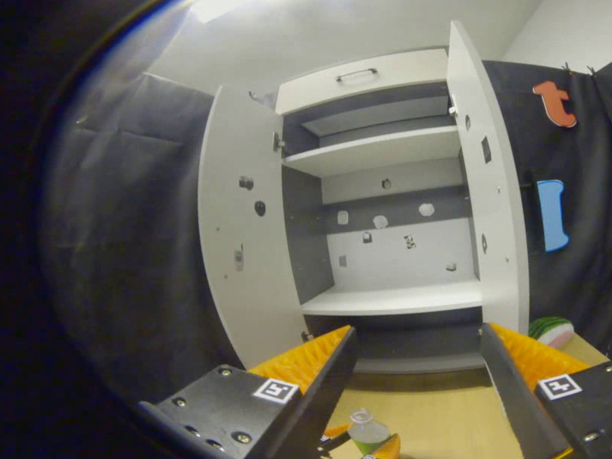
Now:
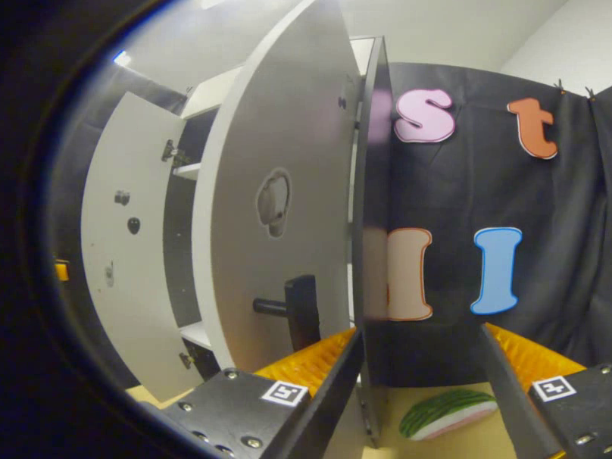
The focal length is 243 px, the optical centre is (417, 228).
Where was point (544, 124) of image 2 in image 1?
[563, 100]
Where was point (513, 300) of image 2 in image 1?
[566, 238]
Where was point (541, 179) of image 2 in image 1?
[568, 143]
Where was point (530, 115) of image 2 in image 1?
[551, 94]
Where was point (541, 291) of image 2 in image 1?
[586, 229]
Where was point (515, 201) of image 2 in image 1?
[553, 161]
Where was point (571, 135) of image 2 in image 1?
[584, 107]
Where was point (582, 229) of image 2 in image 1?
[607, 179]
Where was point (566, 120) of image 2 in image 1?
[578, 95]
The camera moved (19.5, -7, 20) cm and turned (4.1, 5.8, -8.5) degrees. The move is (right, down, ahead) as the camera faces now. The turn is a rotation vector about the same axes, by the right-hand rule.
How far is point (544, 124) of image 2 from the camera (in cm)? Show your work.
Same point in image 1: (563, 100)
Lens distortion: too large to triangulate
Estimated depth ≈ 72.4 cm
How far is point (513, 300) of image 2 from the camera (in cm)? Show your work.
Same point in image 1: (566, 238)
Lens distortion: too large to triangulate
Estimated depth ≈ 71.7 cm
